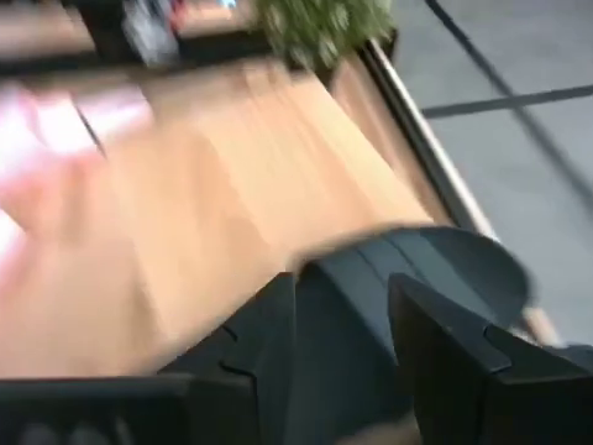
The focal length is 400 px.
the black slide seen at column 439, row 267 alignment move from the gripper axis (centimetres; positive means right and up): 5.7, -4.4
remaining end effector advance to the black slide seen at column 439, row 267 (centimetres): 9.7
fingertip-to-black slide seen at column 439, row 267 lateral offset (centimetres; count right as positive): 5.7
